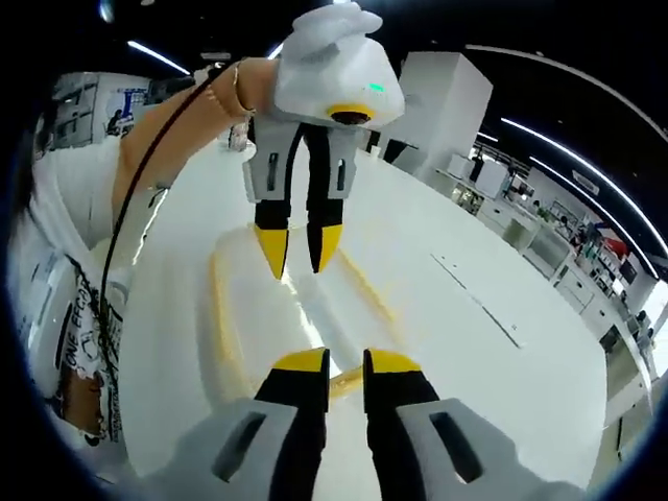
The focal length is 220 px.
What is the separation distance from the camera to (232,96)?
0.125m

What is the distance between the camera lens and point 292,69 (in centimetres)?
8.1

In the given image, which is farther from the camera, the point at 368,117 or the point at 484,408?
the point at 484,408

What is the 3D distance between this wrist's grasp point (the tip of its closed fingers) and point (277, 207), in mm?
109

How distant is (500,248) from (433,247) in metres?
0.419

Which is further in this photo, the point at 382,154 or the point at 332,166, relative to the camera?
the point at 382,154

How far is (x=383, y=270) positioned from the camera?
14.70 inches

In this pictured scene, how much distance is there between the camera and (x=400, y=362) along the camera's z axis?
0.091 meters

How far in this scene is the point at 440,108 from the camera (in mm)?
2204

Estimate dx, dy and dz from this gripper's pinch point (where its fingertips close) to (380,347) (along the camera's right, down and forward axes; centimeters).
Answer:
(2.9, 5.5, 11.8)

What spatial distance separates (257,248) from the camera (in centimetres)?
32.8

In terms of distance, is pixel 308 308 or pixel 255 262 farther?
pixel 255 262

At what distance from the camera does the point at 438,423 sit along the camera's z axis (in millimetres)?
51

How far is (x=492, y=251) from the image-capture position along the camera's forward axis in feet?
2.085

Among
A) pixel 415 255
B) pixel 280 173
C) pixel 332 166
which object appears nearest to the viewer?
pixel 280 173

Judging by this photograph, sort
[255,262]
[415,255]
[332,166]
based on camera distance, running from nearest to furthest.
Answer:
[332,166], [255,262], [415,255]

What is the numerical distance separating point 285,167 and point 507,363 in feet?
1.324

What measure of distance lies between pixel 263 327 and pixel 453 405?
21.5 centimetres

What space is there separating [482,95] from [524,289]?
349.6 centimetres

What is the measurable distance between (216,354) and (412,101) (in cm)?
350.4

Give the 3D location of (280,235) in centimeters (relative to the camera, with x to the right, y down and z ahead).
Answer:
(-4.9, -1.4, 15.7)

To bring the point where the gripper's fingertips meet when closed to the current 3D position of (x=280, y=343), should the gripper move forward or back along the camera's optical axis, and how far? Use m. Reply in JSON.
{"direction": "forward", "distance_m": 0.087}

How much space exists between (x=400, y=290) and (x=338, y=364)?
17.0cm

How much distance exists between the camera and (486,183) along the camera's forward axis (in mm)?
1995

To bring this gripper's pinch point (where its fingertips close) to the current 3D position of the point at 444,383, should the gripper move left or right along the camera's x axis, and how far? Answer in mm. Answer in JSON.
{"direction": "right", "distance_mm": 107}

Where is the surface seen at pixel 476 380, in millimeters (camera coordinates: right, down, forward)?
(176, 171, 225)

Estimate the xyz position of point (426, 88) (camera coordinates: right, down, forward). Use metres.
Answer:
(1.119, -2.348, 2.298)
